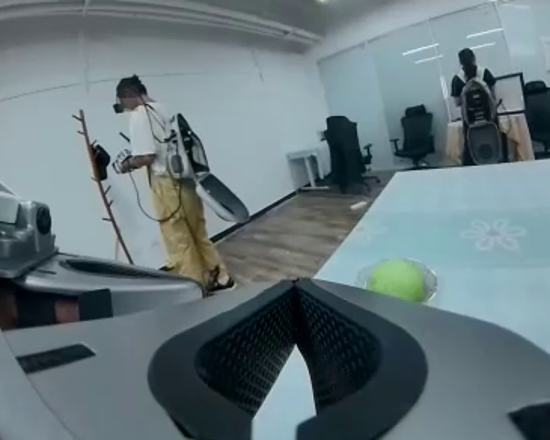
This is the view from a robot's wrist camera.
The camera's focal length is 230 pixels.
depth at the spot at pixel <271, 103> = 3.23 m
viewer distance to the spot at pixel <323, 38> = 3.31 m
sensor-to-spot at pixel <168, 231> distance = 1.60 m
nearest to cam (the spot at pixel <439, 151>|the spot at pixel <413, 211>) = the spot at pixel <413, 211>
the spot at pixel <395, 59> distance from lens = 2.76 m
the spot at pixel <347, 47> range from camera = 3.15 m
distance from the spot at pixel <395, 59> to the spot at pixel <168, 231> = 3.95 m
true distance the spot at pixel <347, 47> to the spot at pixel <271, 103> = 1.81 m
